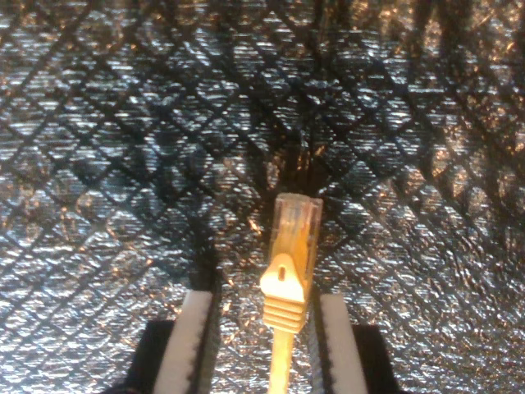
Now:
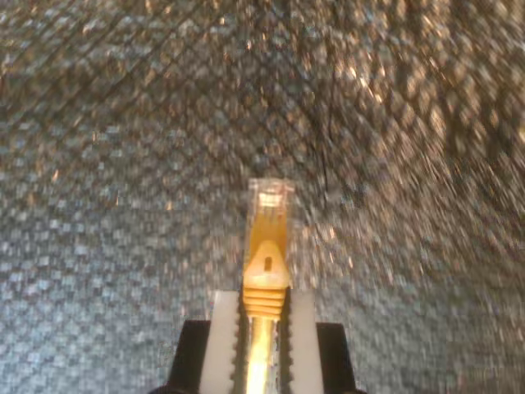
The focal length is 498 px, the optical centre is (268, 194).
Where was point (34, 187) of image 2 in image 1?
out of view
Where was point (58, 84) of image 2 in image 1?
out of view
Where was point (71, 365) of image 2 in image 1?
out of view
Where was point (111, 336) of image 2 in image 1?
out of view
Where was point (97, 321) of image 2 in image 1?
out of view
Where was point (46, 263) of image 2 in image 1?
out of view
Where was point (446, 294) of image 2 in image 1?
out of view
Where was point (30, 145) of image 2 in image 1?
out of view
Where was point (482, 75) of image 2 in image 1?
out of view
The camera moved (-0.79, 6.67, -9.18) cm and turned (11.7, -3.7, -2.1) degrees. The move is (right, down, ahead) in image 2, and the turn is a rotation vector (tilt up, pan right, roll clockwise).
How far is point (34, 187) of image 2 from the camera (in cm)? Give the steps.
In image 1: out of view, so can't triangulate
Estimated depth ≈ 22.8 cm
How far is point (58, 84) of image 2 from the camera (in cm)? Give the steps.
In image 1: out of view, so can't triangulate
Estimated depth ≈ 21.4 cm
